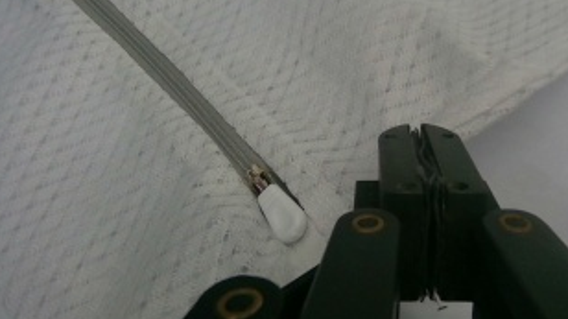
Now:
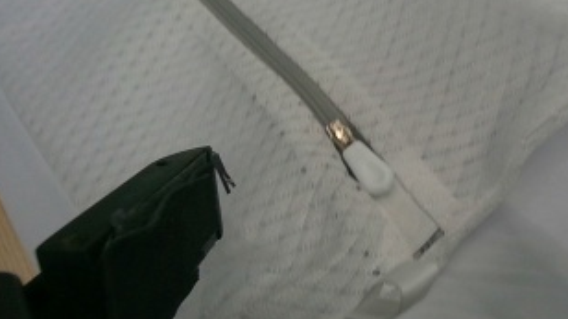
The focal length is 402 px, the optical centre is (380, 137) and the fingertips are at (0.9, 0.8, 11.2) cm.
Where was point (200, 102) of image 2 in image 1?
[116, 153]
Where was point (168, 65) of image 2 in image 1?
[78, 113]
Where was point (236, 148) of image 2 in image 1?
[155, 204]
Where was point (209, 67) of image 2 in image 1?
[124, 113]
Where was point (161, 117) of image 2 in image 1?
[74, 172]
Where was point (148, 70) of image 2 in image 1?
[55, 120]
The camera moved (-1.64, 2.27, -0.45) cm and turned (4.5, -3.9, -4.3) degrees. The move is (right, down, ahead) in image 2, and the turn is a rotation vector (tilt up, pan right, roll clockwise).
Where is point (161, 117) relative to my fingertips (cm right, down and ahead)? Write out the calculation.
Match in image 1: (74, 172)
Lens distortion: small
Corrected for the turn = (74, 172) rotated by (-4.5, 3.9, 4.3) degrees = (110, 180)
Shift in y = 180 - 117 = 63 px
Pixels from centre = 180 - 137 = 43 px
Depth = (focal length * move down - pixels from centre * move ahead) / shift = (402 * 2.27 - 43 * (-0.45)) / 63 = (912.54 - (-19.35)) / 63 = 931.89 / 63 = 14.8 cm
Right of the camera = (x - centre x) * depth / focal length = (161 - 380) * 14.8 / 402 = -8.1 cm
Down from the camera = (y - centre y) * depth / focal length = (117 - 137) * 14.8 / 402 = -0.7 cm
From the fingertips = (right, down, depth) - fingertips = (-8.1, -0.7, 14.8) - (0.9, 0.8, 11.2) = (-9.0, -1.5, 3.6) cm
If I closed now, would that point be between the fingertips? no
